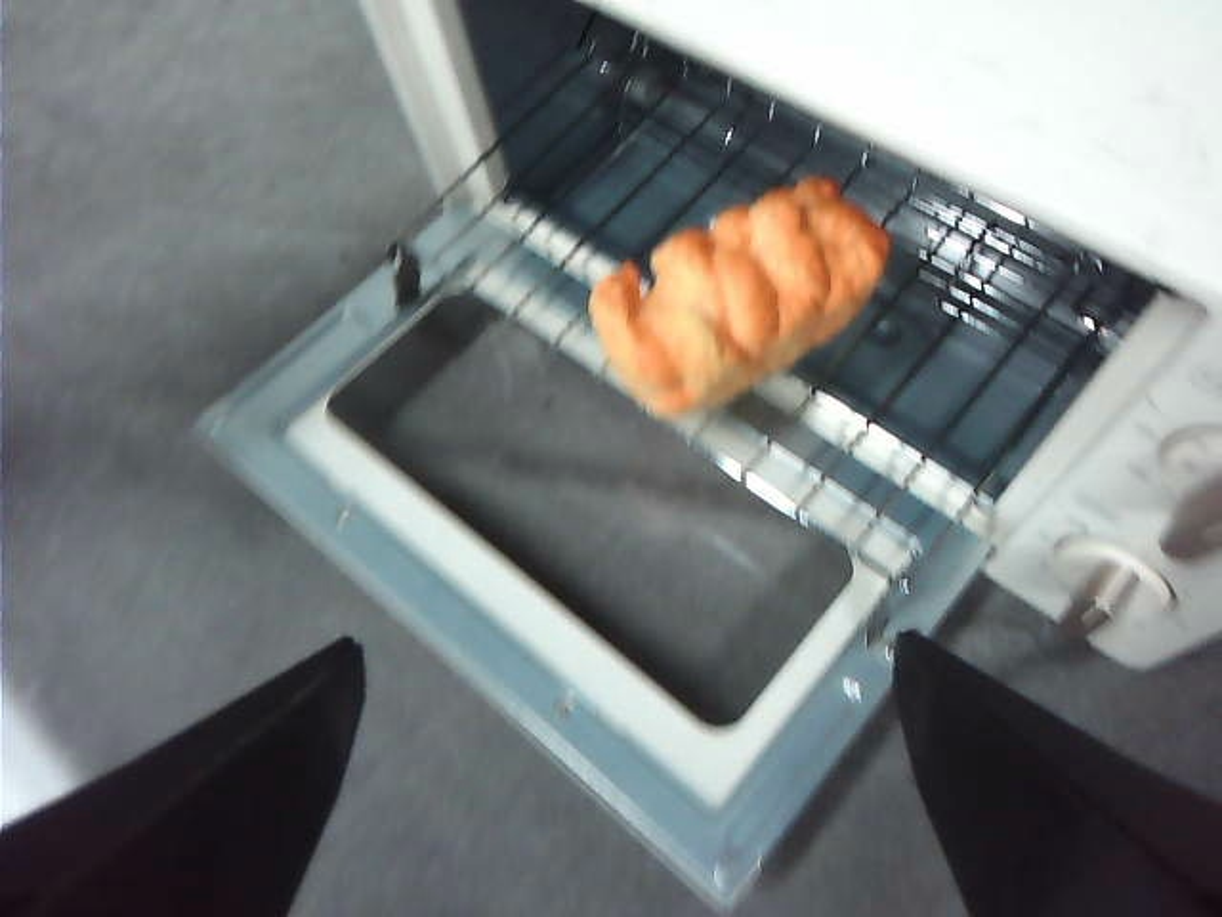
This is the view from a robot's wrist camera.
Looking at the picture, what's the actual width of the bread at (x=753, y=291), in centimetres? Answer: About 5.7 centimetres across.
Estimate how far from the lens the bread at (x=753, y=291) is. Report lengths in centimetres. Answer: Around 28.5 centimetres.
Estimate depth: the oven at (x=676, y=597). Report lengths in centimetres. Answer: Close to 36.8 centimetres.
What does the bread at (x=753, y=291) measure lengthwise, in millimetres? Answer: 100 millimetres or so.
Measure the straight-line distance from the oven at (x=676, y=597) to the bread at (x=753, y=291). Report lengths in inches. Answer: 5.6 inches or so.
